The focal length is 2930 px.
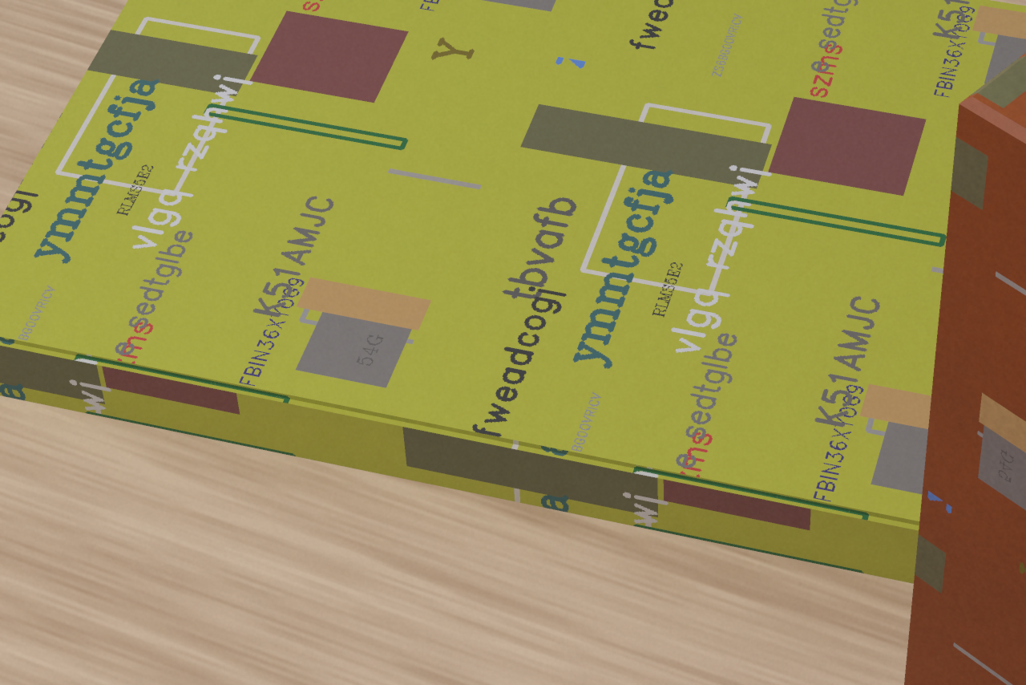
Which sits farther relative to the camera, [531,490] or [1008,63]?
[1008,63]

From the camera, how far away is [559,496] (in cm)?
47.2

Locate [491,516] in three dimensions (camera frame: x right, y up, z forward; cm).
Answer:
(-0.3, -2.8, 47.4)

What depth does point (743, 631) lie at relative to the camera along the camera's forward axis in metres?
0.457

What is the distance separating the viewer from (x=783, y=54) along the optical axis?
52.6 centimetres

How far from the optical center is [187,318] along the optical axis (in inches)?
19.20

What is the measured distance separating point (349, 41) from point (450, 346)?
7.9 centimetres

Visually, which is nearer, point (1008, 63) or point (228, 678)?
point (228, 678)

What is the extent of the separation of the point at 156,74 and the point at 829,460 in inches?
5.87

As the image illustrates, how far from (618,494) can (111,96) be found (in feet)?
0.415

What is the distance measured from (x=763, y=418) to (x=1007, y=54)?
0.320 feet

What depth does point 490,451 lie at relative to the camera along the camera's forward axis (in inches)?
18.45

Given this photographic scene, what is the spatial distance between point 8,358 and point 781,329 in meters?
0.128

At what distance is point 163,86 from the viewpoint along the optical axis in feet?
1.729

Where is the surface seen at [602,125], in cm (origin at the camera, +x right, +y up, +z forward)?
(1.6, 3.8, 51.5)

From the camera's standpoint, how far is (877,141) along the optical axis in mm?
510

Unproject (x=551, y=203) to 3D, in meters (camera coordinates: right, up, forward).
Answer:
(0.007, 0.024, 0.503)

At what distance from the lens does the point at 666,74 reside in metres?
0.524

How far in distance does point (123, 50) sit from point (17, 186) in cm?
3.1

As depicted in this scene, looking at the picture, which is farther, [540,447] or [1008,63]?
[1008,63]

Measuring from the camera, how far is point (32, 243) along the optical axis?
501 mm
